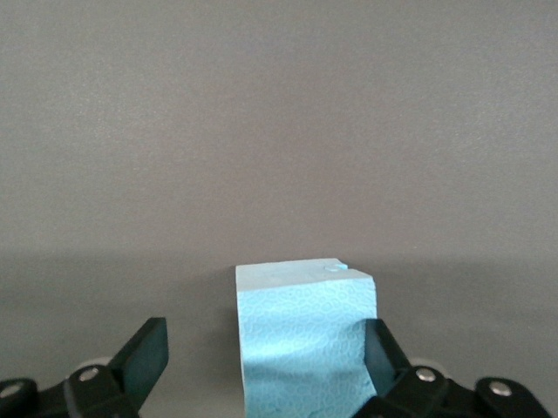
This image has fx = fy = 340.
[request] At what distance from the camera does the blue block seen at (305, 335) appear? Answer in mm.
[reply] Maybe 142 mm.
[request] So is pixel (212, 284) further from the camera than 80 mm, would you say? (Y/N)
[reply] Y
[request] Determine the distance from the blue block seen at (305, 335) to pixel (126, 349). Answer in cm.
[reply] It's about 7.0 cm.
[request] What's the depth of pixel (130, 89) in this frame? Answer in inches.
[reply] 7.5 in, roughly.
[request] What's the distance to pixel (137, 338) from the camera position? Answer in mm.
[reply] 132 mm from the camera.
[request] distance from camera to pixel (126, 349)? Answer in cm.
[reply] Pixel (126, 349) sits about 12.4 cm away.
